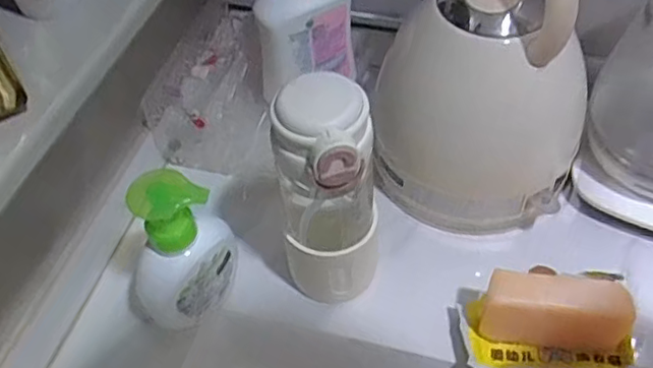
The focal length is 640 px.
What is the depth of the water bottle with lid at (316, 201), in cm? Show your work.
Endpoints: (319, 71), (329, 303)
Physical size ≈ 17.3 cm
Size in the image = √((329 - 319)² + (303 - 71)²) = 232 px
Distance from the camera = focal length · physical size / size in the image = 640 · 17.3 / 232 = 47.7 cm
